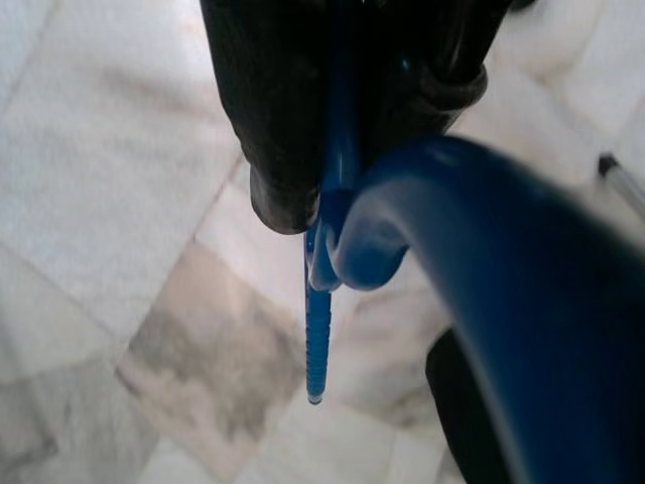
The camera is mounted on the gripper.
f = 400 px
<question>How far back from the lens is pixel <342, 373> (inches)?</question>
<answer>29.3 inches</answer>
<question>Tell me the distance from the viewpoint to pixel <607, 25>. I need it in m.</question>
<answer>0.625 metres</answer>
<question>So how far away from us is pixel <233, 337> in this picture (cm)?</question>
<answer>69.6 centimetres</answer>
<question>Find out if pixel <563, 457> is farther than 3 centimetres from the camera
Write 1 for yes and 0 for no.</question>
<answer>1</answer>
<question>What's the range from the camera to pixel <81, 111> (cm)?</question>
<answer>57.9 centimetres</answer>
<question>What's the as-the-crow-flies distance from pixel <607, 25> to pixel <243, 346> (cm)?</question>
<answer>79.3 centimetres</answer>
